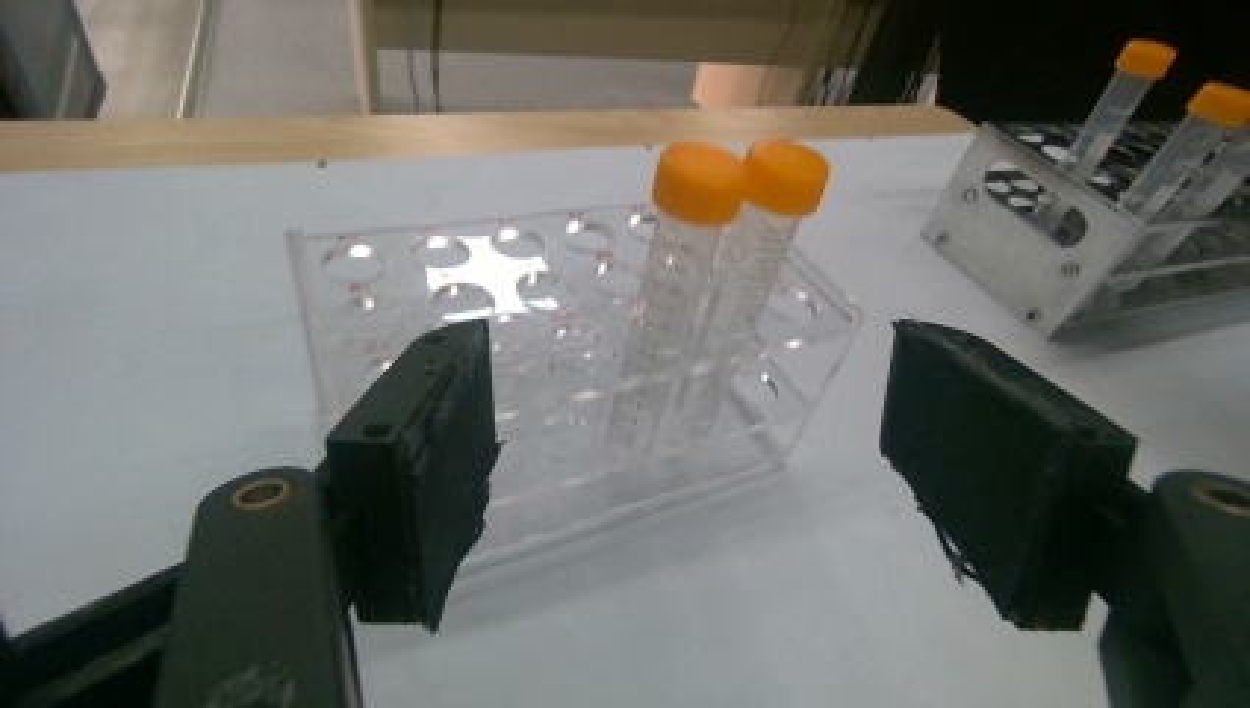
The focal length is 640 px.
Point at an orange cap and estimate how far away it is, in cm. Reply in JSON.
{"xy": [697, 190], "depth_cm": 14.0}
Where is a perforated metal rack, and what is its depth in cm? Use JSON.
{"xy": [1065, 275], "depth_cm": 32.0}
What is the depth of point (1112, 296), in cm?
32.9
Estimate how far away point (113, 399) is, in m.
0.213
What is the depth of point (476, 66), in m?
2.254
